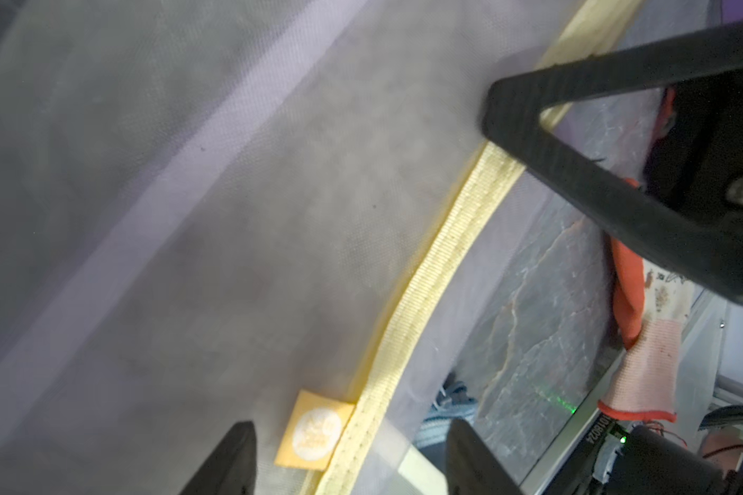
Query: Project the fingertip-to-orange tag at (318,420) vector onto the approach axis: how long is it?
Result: 2.4 centimetres
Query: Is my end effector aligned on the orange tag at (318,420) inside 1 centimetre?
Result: no
